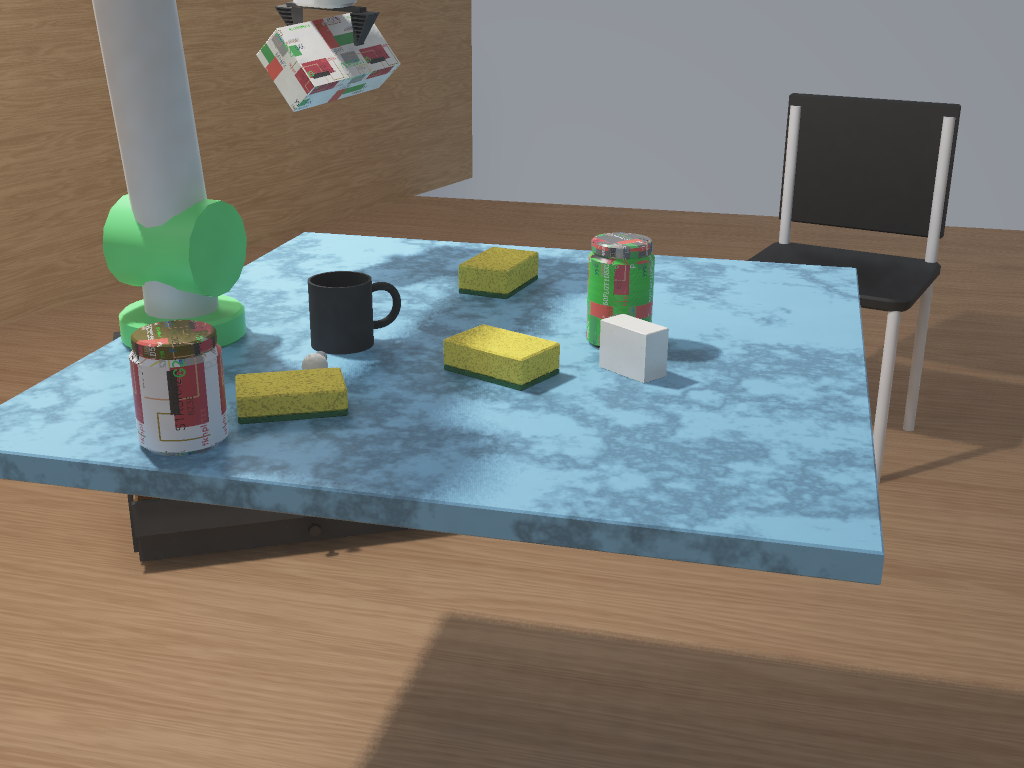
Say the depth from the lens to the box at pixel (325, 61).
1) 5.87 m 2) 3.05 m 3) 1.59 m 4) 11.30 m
3)
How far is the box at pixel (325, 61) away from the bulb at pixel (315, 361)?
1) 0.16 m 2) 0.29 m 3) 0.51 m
3)
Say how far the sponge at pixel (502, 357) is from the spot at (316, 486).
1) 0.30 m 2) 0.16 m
1)
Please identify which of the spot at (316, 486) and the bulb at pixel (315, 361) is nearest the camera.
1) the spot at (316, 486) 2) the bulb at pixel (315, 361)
1)
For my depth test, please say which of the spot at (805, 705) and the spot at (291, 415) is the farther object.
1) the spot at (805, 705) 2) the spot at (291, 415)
1)
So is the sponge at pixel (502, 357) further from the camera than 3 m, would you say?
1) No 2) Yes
1)
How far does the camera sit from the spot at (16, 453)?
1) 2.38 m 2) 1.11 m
2)
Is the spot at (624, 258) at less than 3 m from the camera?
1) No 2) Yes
2)
